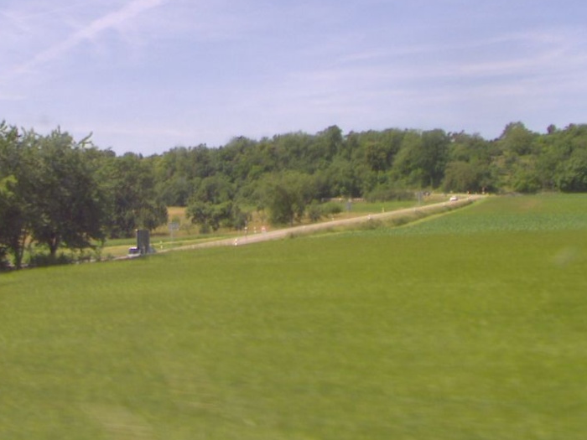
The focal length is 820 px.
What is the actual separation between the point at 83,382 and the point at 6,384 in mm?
1470

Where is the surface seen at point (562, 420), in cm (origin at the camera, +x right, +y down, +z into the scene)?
(361, 268, 1237)

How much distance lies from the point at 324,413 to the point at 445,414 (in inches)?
67.2

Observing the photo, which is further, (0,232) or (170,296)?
(0,232)

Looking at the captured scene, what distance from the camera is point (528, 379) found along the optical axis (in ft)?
49.6

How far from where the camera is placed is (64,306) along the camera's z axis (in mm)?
29980

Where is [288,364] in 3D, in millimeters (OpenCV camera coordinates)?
(-144, 2729, 16491)

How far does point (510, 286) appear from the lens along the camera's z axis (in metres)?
32.8

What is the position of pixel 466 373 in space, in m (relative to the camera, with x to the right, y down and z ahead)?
(3.02, 2.67, 15.78)

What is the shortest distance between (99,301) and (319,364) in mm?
16193

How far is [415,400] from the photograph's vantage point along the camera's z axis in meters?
13.4

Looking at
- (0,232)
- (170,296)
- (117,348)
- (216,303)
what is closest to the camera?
(117,348)

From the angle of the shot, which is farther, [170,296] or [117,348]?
[170,296]

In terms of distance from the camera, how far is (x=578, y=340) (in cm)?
1986

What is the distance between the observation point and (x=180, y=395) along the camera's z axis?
13721mm

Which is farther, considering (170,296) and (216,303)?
(170,296)

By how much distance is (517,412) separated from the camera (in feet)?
42.5

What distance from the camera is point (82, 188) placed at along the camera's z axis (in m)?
57.7

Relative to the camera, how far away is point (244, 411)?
41.2 ft

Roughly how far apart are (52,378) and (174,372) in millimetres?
2375

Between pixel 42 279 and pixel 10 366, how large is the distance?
28072 mm

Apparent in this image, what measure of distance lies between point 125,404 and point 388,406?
4.08m

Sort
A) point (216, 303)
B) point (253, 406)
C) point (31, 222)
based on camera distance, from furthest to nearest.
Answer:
1. point (31, 222)
2. point (216, 303)
3. point (253, 406)
